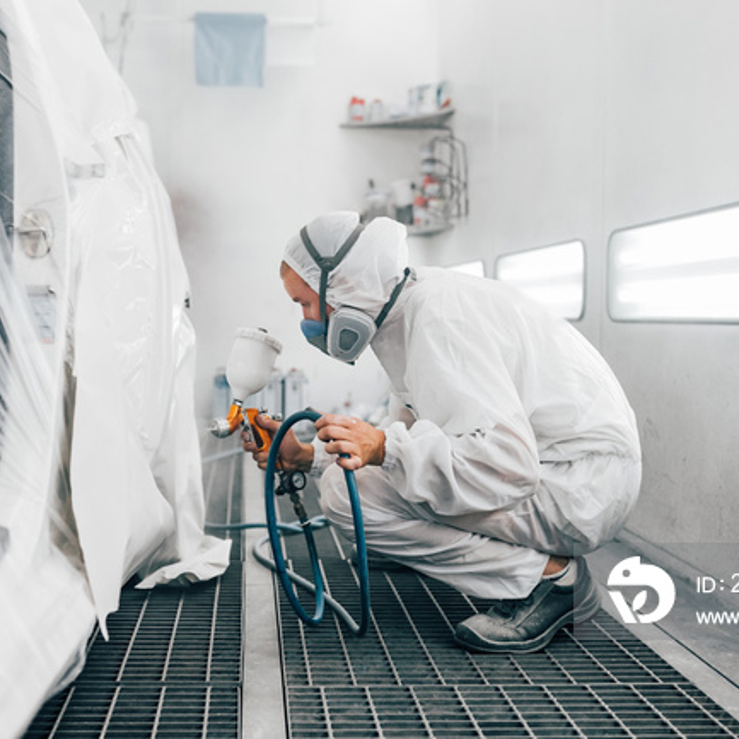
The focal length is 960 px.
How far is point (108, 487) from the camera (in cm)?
136.5
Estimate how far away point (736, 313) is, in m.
1.826
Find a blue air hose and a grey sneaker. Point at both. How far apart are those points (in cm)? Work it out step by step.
Blue air hose: pixel (311, 543), depth ≈ 176.3 cm
Grey sneaker: pixel (531, 616), depth ≈ 162.2 cm
Difference across the image ≈ 38.4 cm
Depth difference = 176.3 − 162.2 = 14.1 cm
Total distance = √(difference across the image² + depth difference²) = √(38.4² + 14.1²) = 40.9 cm
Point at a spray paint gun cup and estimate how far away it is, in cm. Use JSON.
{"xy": [248, 383], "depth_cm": 171.5}
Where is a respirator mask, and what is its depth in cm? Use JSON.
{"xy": [343, 320], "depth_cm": 169.6}
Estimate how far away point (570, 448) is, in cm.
165.7
